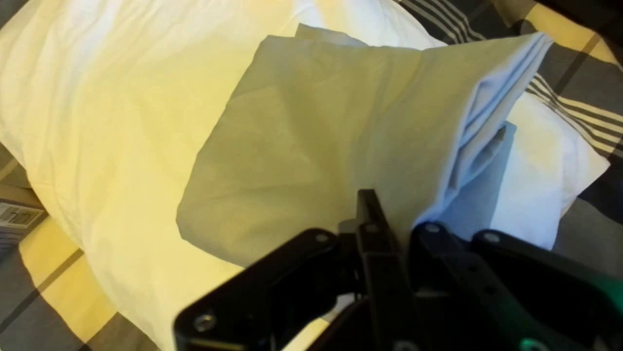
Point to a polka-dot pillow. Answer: not visible
what is distance between the surface at <330, 157> and the surface at <586, 204>
[mm] Digits only. Answer: 323
Q: distance between the white pillow at <121, 170> and the surface at <157, 255>, in mm? Digits only. Answer: 93
